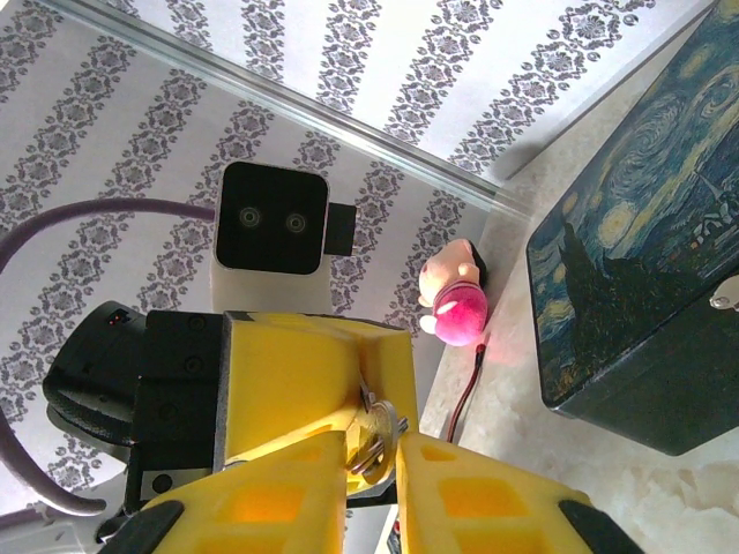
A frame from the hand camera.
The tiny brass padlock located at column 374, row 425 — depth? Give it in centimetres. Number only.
9.7

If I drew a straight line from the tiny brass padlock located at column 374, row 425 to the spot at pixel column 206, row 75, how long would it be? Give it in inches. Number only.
35.2

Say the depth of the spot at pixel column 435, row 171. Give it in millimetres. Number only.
872

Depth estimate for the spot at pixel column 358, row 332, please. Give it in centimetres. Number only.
11.4

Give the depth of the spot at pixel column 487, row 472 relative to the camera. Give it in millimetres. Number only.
72

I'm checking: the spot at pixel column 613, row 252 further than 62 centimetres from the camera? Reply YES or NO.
NO

